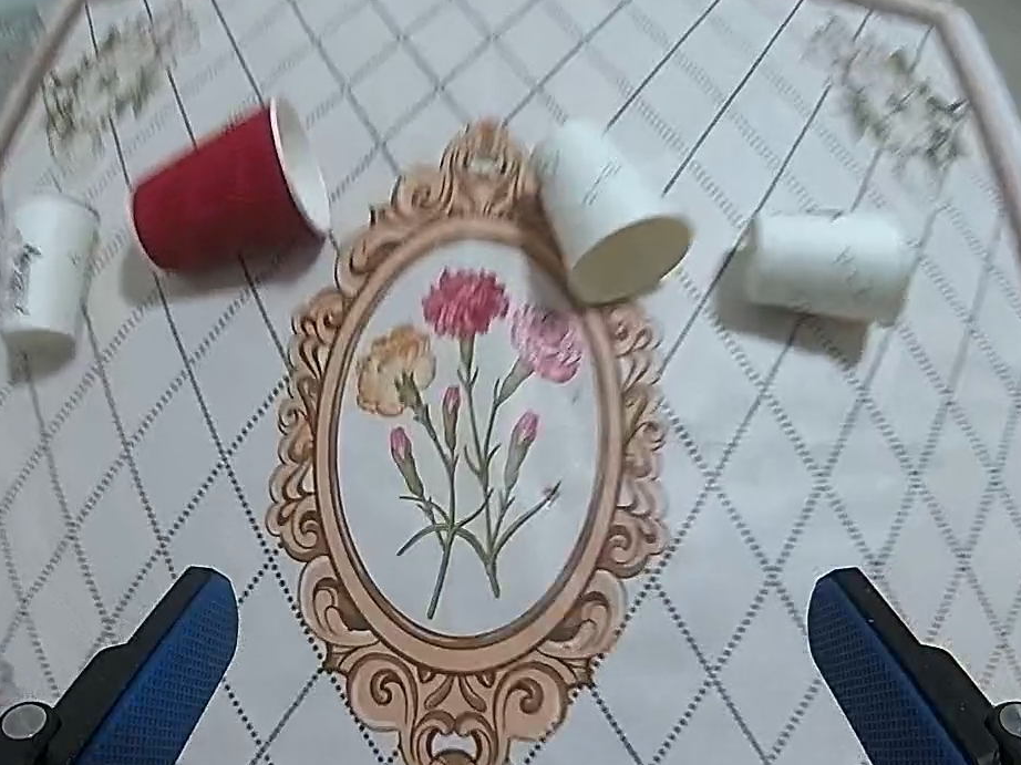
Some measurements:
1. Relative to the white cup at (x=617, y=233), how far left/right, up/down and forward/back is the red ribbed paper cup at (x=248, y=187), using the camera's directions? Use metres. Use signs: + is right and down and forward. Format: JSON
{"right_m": -0.196, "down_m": -0.030, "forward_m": 0.001}
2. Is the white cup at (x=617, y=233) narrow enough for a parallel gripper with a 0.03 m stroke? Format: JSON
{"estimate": false}
